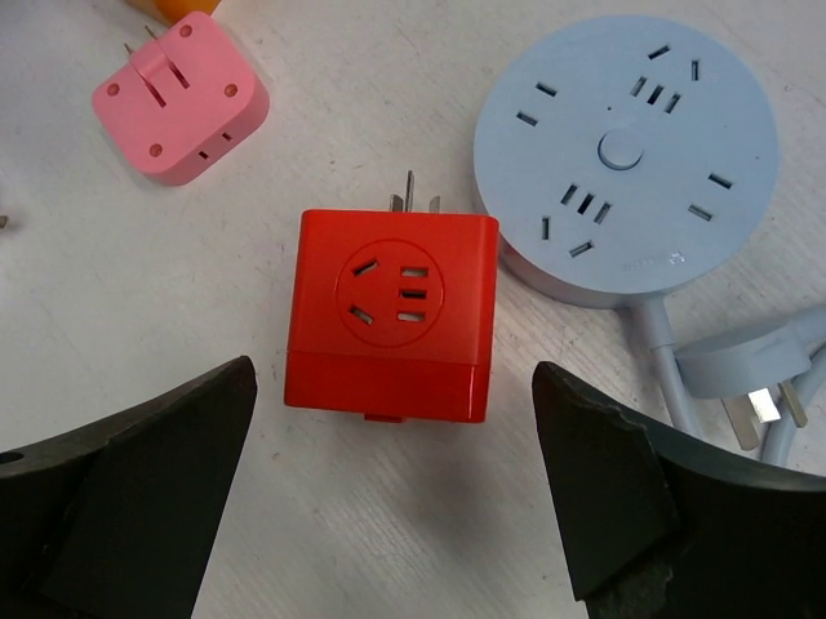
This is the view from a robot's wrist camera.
If the round blue socket near column 627, row 156 is the target, is a rightward correction in the camera view the wrong move?

no

If the round blue socket near column 627, row 156 were pushed straight away from the red cube adapter near column 394, row 314, which way would it move from the camera's view, right or left?

right

